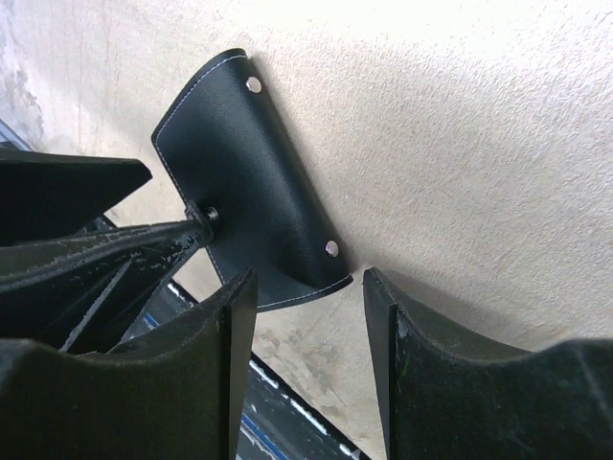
Prompt: Which has the larger depth value, the surface at column 54, row 150 or the surface at column 306, row 391?
Response: surface at column 54, row 150

Prompt: Report the depth value at the surface at column 393, row 231. Report lengths in millimetres. Just the number.
Response: 144

Prompt: What's the as-the-crow-flies distance from the surface at column 421, row 253 to the surface at column 206, row 271? Report lengths in millimetres. Just the number.
Response: 155

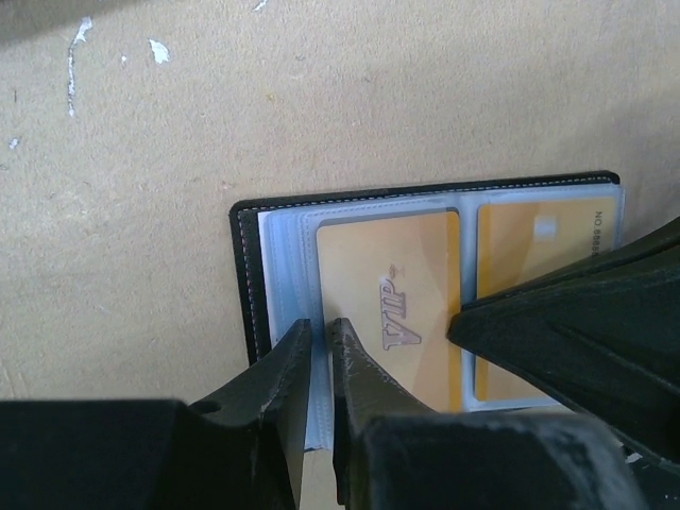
Prompt: Which has the larger depth value, the surface at column 447, row 272 or the surface at column 54, row 174?
Response: surface at column 447, row 272

Prompt: Report the depth value at the surface at column 241, row 21. Report lengths in millimetres. Just the number.
Response: 135

Prompt: What's the as-the-crow-flies distance from the surface at column 447, row 272 to the surface at column 245, row 277? Report lengths in millimetres. Just the number.
Response: 76

